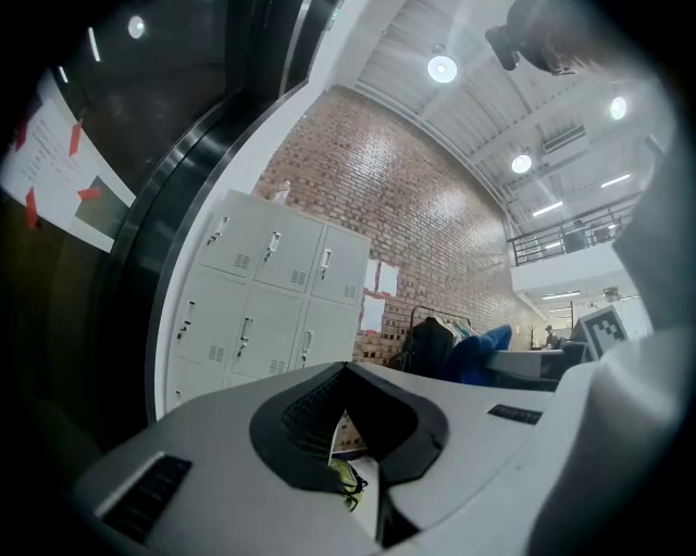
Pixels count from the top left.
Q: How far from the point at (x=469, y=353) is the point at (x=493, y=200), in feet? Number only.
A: 20.0
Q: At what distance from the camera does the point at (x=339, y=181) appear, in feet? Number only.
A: 5.2
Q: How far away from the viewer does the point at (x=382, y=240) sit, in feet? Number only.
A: 5.3
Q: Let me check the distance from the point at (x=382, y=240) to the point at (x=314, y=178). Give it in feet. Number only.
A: 3.0
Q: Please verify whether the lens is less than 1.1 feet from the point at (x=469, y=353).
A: yes
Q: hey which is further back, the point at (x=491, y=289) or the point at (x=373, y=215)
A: point at (x=491, y=289)
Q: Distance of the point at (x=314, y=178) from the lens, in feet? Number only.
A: 4.8
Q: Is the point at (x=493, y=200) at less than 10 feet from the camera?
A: no
